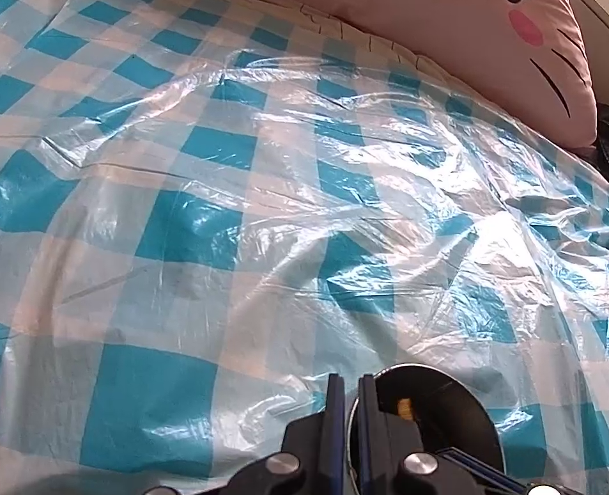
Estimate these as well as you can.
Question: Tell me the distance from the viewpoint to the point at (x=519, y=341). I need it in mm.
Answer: 266

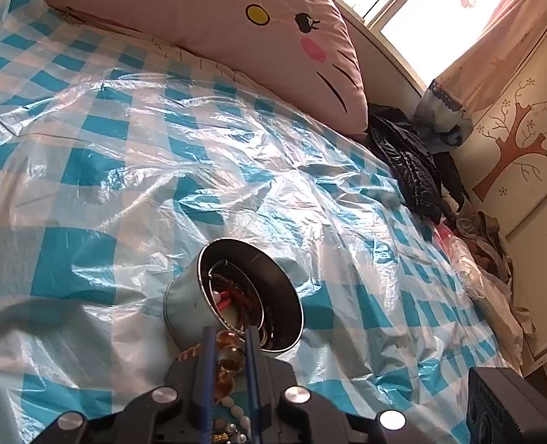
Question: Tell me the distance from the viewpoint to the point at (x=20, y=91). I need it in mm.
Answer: 254

